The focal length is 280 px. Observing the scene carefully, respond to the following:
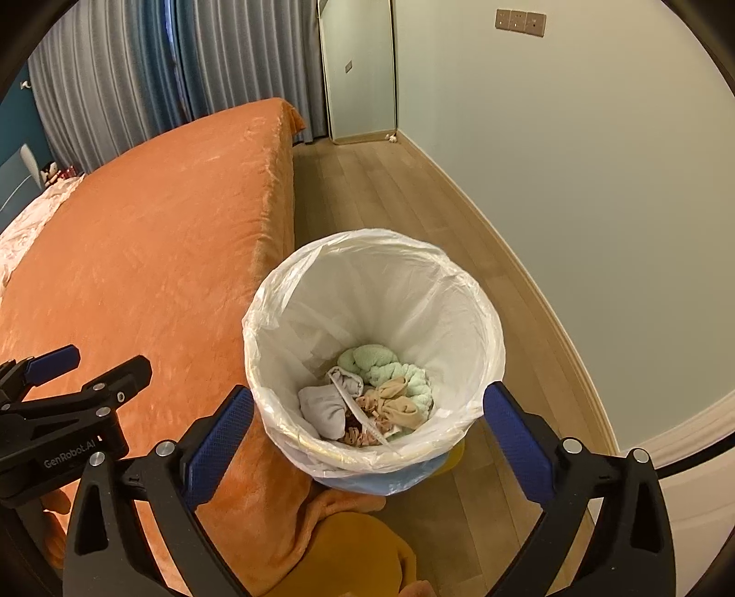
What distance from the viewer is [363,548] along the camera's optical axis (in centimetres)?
23.4

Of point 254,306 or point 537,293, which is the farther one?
point 537,293

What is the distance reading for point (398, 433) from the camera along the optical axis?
357 mm

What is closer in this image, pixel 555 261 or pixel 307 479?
pixel 307 479

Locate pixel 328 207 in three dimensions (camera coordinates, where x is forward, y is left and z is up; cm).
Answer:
(128.8, 19.1, 47.8)

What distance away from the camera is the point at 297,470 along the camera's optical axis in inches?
11.07

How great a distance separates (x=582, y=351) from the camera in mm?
707

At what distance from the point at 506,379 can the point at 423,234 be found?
0.675 m

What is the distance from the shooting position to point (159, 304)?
32.8 centimetres

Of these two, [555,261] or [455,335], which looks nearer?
[455,335]

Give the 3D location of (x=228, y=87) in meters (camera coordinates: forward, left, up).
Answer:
(1.303, 0.944, 1.483)

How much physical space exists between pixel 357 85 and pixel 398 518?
230.3 centimetres

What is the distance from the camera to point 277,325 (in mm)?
286

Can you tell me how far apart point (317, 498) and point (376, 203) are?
125.8 centimetres

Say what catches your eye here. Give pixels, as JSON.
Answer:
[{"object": "round bin", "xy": [377, 478]}]

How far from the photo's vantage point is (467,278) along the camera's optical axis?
0.987 ft

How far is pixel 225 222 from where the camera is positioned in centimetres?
43.4

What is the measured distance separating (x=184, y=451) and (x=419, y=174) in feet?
5.481
